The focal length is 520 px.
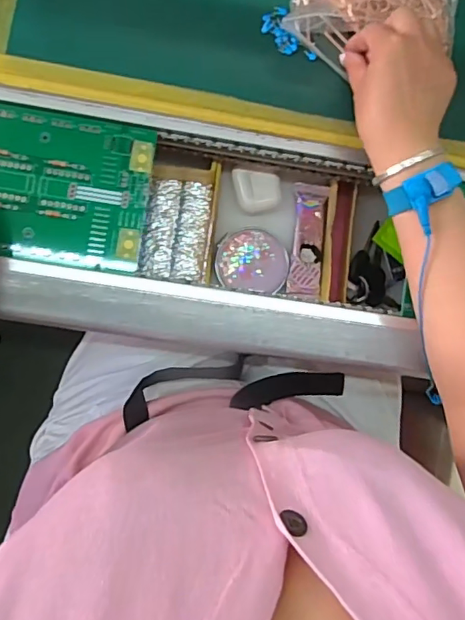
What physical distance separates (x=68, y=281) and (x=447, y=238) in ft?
0.95

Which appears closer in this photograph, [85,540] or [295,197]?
[85,540]

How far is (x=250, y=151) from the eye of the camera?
0.44m

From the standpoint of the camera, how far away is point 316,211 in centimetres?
50.6

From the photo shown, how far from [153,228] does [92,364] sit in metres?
0.18

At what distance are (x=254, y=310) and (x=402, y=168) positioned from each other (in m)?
0.16

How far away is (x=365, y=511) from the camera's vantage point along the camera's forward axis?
25.9 cm

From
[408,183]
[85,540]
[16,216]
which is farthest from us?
[16,216]

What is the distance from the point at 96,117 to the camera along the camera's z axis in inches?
16.82

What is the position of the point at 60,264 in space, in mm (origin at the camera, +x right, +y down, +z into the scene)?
(-138, -37, 423)

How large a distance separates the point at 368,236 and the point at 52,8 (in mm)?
341

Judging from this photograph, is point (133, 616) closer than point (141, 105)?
Yes

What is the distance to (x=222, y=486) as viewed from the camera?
0.915 ft

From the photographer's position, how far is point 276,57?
1.425 ft

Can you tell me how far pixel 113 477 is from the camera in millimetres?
278

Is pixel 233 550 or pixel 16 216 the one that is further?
pixel 16 216

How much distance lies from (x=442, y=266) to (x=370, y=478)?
174mm

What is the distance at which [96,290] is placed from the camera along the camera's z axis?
0.42 metres

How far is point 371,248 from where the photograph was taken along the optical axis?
20.29 inches

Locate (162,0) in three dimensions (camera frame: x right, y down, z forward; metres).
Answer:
(-0.058, -0.257, 0.427)

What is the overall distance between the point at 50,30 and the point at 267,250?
0.26m

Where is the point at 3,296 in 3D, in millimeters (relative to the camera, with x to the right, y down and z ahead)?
(-178, -11, 412)

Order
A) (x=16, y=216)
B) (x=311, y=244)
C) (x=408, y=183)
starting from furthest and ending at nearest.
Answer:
1. (x=311, y=244)
2. (x=16, y=216)
3. (x=408, y=183)
